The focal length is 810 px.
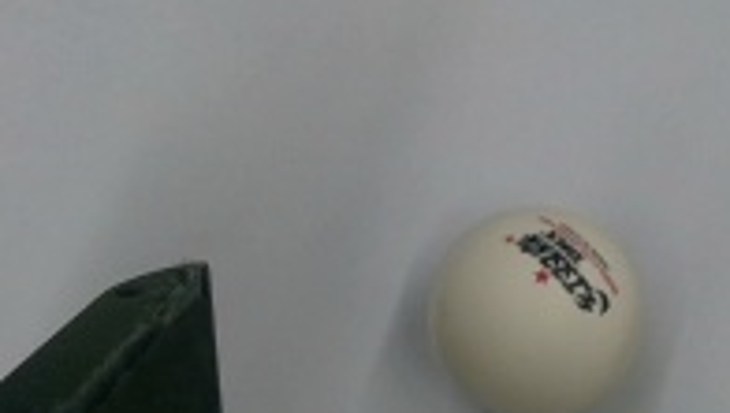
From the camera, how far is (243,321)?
0.637 feet

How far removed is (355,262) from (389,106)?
4.1 cm

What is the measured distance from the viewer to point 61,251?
0.212 meters

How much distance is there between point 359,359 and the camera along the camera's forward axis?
0.184 meters

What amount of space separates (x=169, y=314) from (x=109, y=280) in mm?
128

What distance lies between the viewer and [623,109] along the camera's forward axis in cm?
19.1

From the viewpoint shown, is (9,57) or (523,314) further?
(9,57)

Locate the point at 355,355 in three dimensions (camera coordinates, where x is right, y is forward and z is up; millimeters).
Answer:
(-2, 185, -34)

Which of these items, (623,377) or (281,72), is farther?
(281,72)

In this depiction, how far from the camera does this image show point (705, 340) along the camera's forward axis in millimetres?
167

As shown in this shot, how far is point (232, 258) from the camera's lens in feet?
0.658

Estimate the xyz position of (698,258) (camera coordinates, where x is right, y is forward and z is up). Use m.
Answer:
(0.075, 0.174, -0.012)

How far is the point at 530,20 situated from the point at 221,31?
0.082 metres

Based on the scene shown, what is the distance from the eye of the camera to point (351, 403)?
18.1 centimetres

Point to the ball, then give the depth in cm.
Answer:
(534, 314), 13.8 cm

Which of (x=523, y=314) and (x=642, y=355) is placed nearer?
(x=523, y=314)

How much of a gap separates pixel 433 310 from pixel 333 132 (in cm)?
6.9

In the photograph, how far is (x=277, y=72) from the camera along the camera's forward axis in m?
0.217
